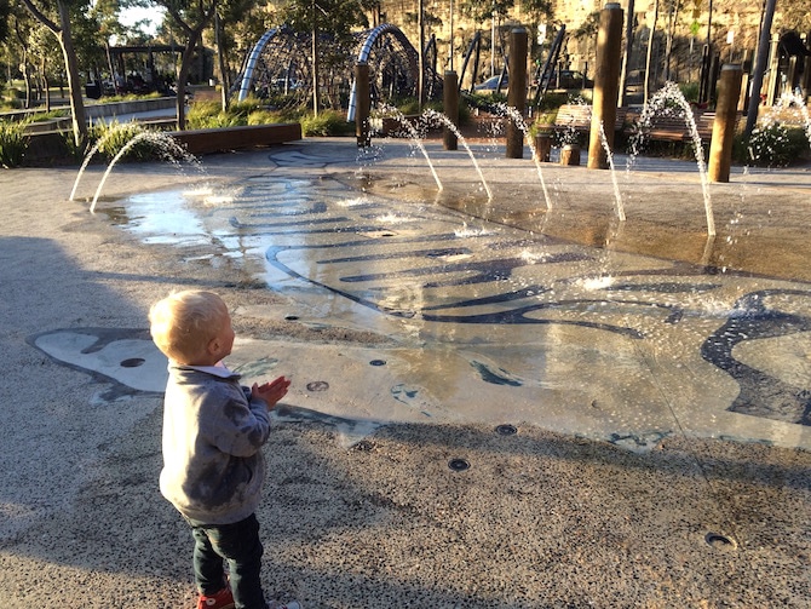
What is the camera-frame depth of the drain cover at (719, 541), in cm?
233.2
